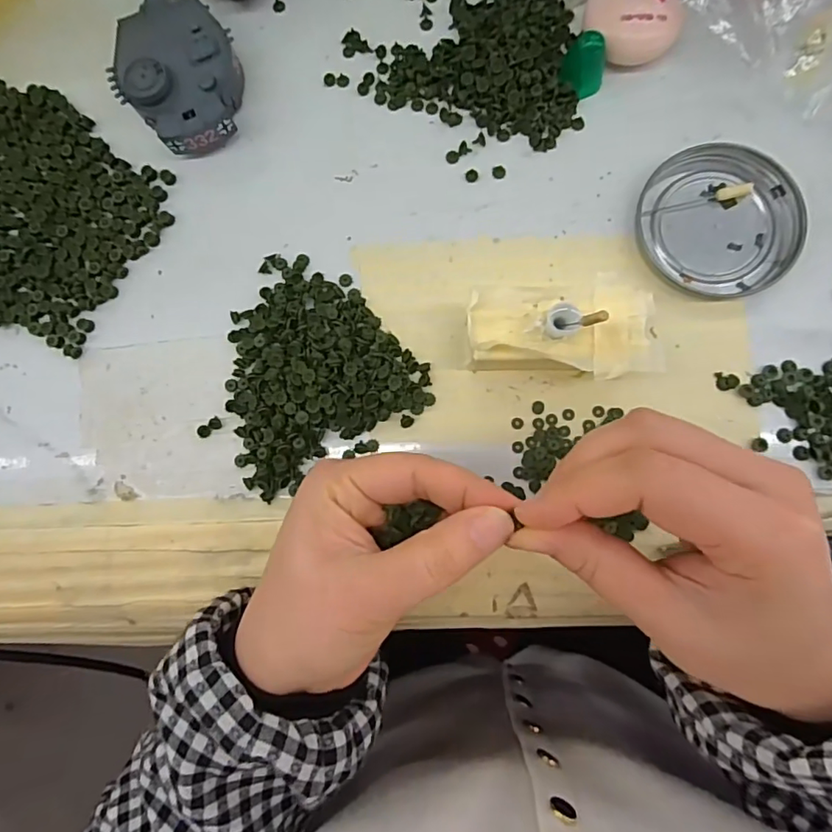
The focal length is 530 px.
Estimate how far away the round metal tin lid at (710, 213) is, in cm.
27.4
